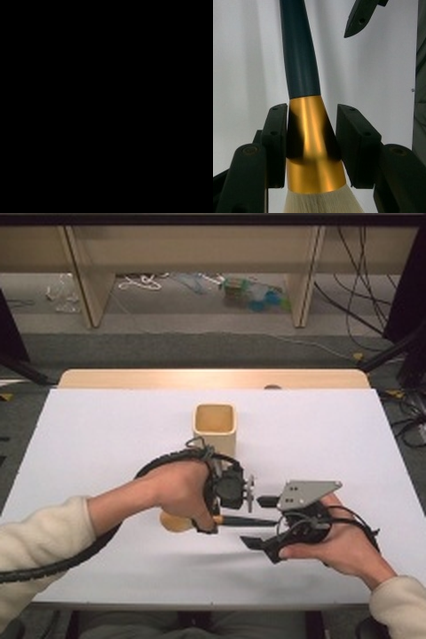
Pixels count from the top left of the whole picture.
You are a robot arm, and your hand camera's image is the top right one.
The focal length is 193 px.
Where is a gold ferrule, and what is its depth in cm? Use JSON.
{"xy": [310, 143], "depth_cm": 7.8}
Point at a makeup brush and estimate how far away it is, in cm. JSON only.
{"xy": [302, 72], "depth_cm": 8.3}
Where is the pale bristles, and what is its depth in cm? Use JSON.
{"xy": [319, 200], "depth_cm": 7.3}
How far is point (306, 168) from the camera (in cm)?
7.7
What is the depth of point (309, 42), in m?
0.087
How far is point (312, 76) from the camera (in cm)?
8.3
